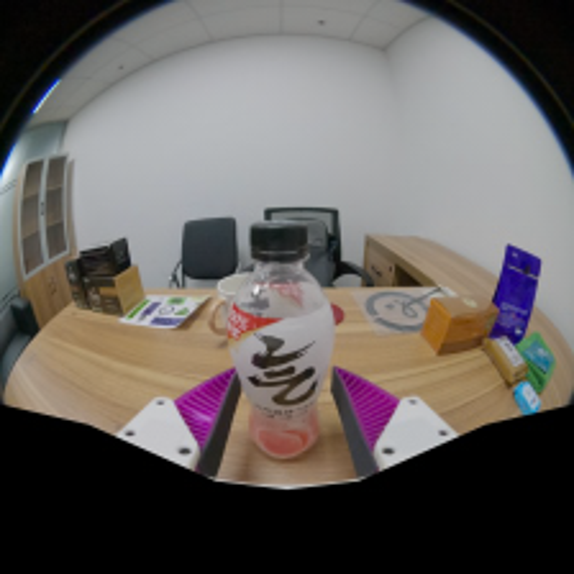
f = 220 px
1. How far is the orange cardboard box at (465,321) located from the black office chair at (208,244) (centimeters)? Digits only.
135.5
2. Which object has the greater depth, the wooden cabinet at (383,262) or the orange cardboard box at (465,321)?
wooden cabinet
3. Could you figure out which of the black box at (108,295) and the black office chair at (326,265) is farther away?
black office chair
